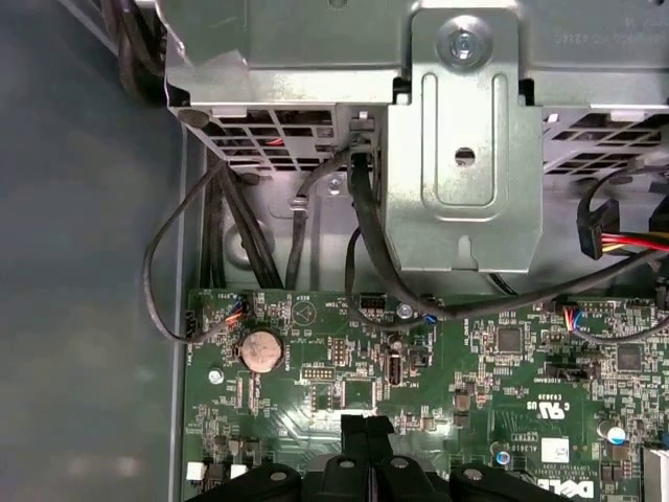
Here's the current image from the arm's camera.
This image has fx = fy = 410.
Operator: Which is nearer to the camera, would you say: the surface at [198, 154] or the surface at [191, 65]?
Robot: surface at [191, 65]
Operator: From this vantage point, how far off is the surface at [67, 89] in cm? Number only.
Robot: 12.3
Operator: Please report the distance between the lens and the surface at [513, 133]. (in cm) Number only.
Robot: 12.8
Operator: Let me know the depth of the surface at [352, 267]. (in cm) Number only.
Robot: 21.3
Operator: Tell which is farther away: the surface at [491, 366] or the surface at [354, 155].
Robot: surface at [491, 366]
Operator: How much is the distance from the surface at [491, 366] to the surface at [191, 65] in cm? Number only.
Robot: 18.4
